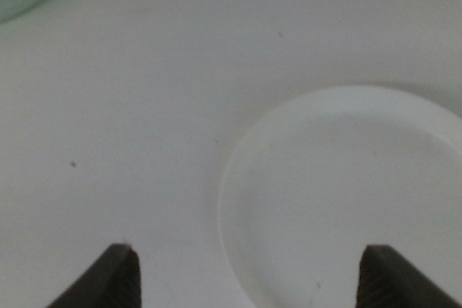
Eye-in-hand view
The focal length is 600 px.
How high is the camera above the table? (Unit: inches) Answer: The camera is at 14.0 in.
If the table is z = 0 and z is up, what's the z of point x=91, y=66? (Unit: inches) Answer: Its height is 0.0 in.
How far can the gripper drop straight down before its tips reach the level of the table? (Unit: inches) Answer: The drop is 9.4 in.
